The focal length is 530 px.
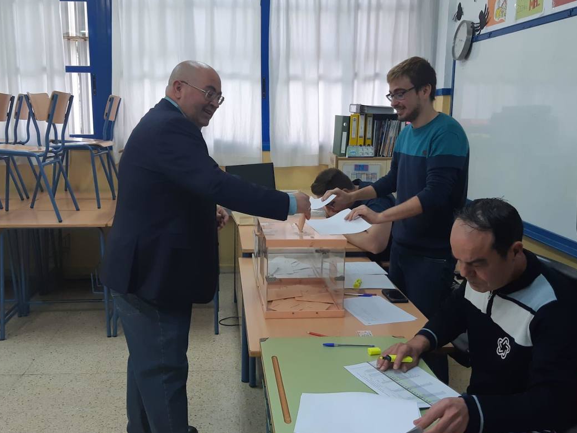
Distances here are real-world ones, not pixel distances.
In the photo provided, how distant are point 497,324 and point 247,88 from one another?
342 centimetres

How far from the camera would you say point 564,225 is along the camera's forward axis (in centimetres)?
257

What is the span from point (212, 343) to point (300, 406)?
89.4 inches

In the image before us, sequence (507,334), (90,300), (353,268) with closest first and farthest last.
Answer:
(507,334)
(353,268)
(90,300)

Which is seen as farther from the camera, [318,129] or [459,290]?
[318,129]

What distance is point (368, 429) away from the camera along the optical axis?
1131 millimetres

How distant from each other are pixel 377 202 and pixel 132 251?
1394 millimetres

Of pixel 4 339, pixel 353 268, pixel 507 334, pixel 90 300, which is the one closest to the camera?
pixel 507 334

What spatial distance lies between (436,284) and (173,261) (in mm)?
1053

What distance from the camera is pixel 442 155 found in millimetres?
2040

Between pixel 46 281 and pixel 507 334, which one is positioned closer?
pixel 507 334

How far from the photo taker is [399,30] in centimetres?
447

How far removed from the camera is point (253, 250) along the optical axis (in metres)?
2.45

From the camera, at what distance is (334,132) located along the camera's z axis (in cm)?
445

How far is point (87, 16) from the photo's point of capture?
171 inches

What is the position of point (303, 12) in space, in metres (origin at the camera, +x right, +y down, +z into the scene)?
(0.12, -1.68, 4.38)

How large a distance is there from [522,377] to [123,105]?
376 cm

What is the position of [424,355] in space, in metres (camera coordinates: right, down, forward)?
(0.38, 0.39, 1.53)

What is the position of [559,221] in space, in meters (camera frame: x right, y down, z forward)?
(1.30, 0.03, 2.61)

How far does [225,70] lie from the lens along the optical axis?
437 cm

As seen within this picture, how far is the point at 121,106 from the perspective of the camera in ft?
14.1

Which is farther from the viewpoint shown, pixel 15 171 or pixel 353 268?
pixel 15 171

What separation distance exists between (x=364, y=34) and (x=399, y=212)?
289cm
